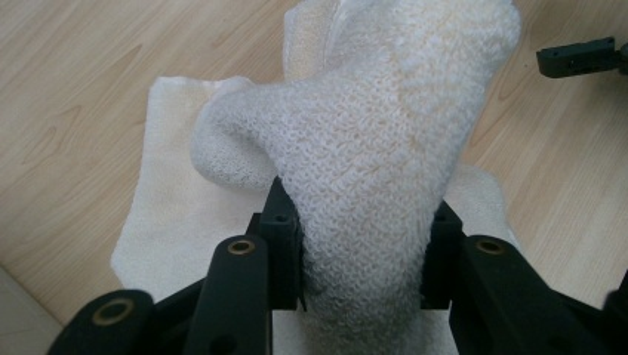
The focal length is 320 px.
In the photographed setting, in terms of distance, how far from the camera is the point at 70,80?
268 millimetres

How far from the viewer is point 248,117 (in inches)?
3.97

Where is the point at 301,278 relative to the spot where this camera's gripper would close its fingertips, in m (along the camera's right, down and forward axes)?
(-0.013, 0.019, -0.028)

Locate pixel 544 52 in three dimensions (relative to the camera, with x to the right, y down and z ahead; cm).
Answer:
(15.7, -8.6, 21.7)

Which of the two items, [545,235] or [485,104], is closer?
[545,235]

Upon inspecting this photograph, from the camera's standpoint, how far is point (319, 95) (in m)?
0.087

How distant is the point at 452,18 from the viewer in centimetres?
8.1

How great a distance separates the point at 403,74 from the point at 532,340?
2.42 inches

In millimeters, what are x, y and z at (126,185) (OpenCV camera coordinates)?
(-144, 6, 246)

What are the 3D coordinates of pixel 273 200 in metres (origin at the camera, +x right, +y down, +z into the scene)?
(-0.011, 0.006, 0.088)

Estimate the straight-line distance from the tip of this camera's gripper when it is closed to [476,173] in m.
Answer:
0.158

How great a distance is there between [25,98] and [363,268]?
0.323 metres

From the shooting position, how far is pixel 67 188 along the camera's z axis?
0.245m

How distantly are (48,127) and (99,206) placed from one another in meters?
0.083

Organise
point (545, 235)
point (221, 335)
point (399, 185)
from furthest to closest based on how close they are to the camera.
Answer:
point (545, 235), point (399, 185), point (221, 335)

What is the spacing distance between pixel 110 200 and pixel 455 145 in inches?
9.88

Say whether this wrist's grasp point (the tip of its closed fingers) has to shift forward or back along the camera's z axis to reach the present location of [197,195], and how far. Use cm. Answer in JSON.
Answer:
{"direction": "forward", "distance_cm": 11.7}

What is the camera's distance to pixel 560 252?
227 millimetres

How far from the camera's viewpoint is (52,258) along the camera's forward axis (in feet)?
0.761

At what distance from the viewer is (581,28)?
275 mm

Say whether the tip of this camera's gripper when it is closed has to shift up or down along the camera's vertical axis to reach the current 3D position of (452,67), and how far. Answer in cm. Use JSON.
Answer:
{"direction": "up", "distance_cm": 3.6}

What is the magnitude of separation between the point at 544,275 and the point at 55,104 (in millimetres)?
398

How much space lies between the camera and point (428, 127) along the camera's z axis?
0.264 feet

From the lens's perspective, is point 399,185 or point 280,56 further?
point 280,56

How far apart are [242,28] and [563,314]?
0.294 meters

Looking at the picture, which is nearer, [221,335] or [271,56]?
[221,335]

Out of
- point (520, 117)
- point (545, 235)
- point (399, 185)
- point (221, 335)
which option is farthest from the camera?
point (520, 117)
